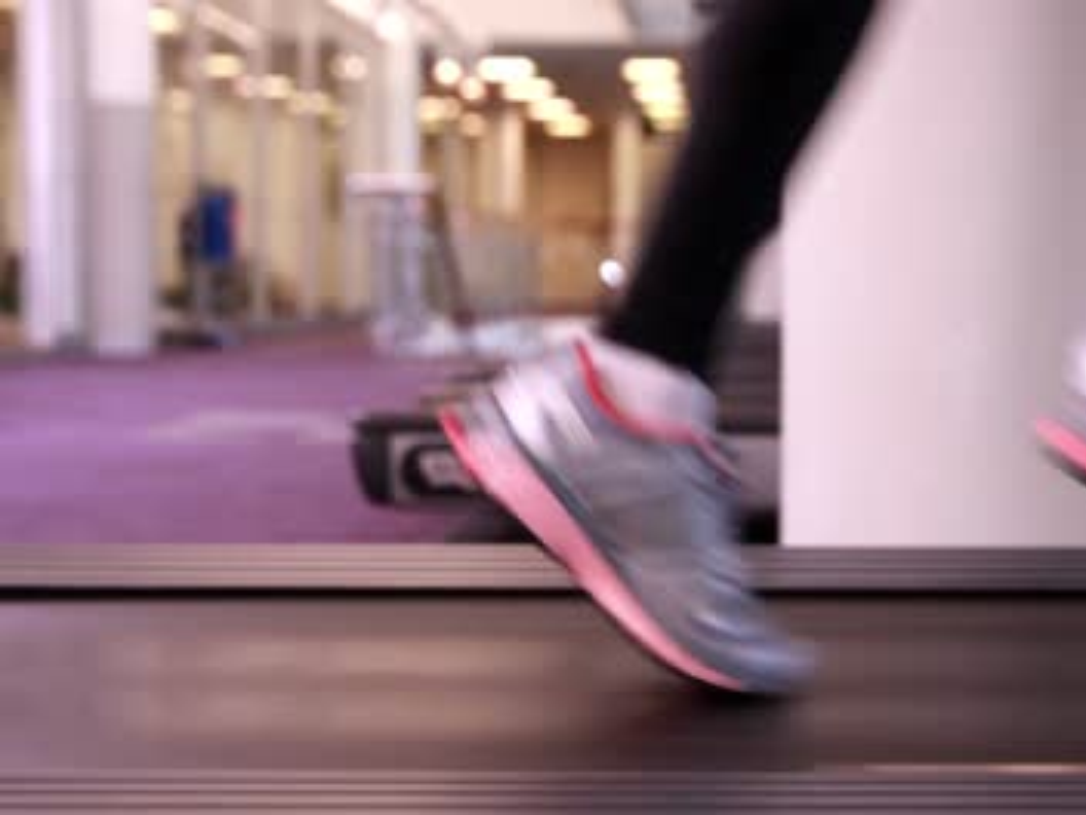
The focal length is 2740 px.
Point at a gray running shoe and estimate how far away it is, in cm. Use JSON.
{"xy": [630, 517], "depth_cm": 167.9}
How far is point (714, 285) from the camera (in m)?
1.666
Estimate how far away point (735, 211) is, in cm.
165.3
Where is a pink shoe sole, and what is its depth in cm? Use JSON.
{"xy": [569, 544], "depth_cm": 168.6}
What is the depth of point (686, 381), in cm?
169.0
